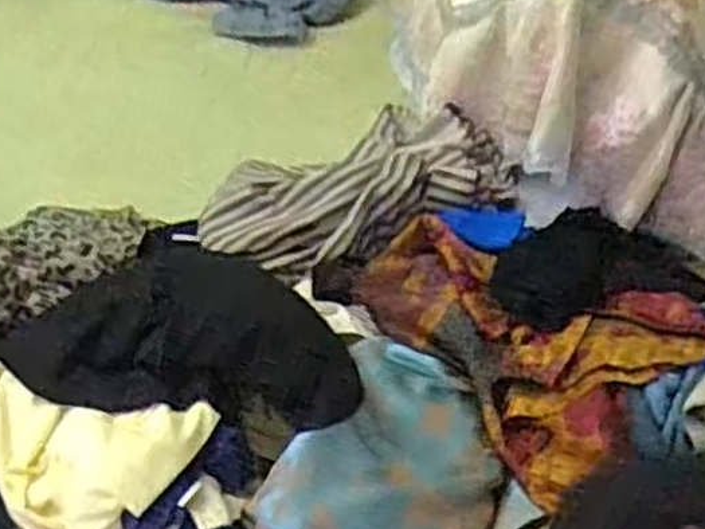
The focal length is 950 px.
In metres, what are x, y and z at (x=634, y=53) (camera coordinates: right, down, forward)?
(0.249, -0.184, 0.858)

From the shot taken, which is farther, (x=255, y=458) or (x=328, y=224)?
(x=328, y=224)

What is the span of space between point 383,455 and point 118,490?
0.633 feet

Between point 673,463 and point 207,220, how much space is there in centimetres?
50.4

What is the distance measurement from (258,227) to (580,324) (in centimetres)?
32.9

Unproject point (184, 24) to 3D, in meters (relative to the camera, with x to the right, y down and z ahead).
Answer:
(-0.280, -0.396, 1.662)

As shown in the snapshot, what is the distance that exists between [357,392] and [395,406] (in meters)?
0.033

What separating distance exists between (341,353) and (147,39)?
1005 mm

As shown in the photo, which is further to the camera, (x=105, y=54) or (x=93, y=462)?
(x=105, y=54)

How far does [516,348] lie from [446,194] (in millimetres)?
239

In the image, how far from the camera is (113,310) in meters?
0.749

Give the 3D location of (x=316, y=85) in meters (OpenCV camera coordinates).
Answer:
(-0.053, -0.264, 1.468)

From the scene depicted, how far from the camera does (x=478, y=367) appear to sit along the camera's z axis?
0.784 m

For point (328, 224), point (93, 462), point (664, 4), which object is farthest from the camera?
point (328, 224)

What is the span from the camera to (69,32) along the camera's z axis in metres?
1.665

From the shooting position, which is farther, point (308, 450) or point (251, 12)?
point (251, 12)

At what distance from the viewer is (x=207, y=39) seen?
160.6 centimetres

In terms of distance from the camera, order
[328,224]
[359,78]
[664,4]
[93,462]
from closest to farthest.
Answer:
1. [93,462]
2. [664,4]
3. [328,224]
4. [359,78]

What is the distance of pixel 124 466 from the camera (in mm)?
664

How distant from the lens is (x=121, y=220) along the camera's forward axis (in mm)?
1140

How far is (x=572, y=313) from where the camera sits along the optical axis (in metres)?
0.849

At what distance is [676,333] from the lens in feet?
2.709

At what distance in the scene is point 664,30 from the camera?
2.774ft
